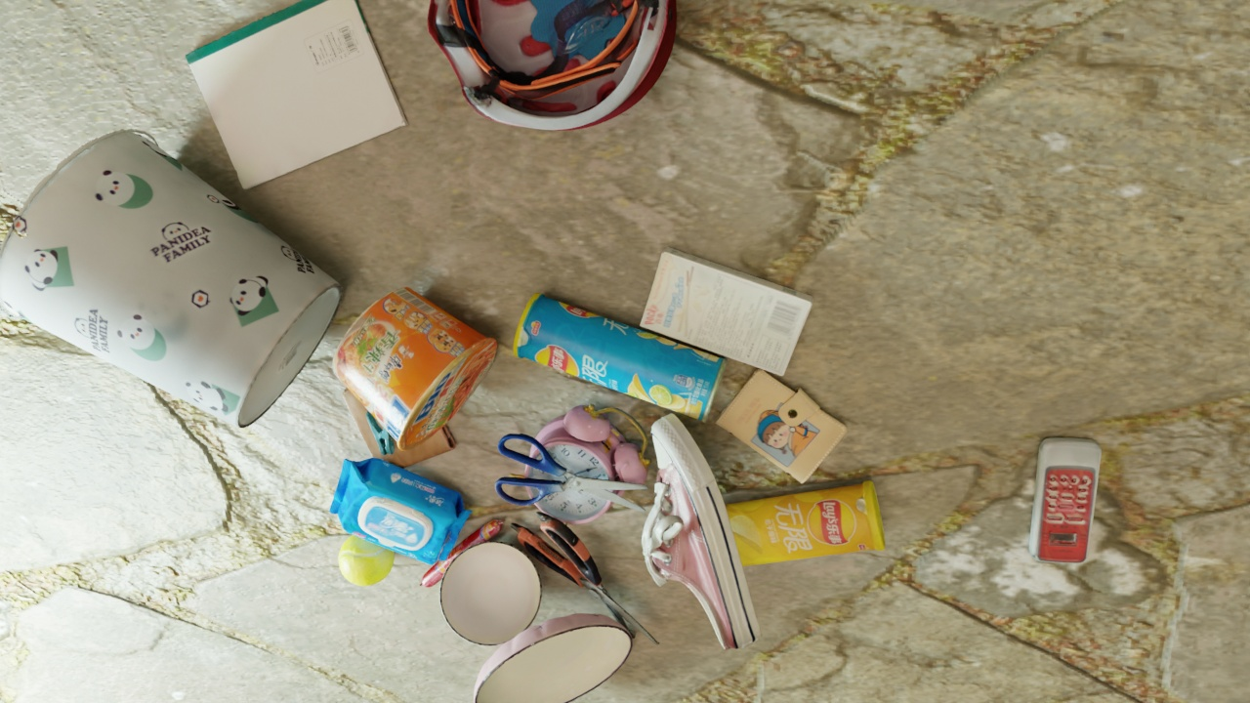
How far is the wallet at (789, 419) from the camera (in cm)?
93.4
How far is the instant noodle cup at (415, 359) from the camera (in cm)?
94.1
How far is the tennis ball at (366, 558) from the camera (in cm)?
108.4
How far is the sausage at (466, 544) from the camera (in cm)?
108.0
